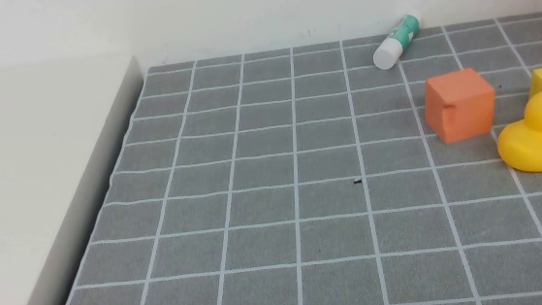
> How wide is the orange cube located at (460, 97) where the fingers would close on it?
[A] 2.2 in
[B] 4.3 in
A
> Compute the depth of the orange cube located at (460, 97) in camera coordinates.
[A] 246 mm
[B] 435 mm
B
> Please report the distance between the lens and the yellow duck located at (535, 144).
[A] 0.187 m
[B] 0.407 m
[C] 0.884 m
B
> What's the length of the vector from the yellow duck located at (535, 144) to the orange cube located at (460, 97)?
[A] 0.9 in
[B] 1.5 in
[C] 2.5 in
C
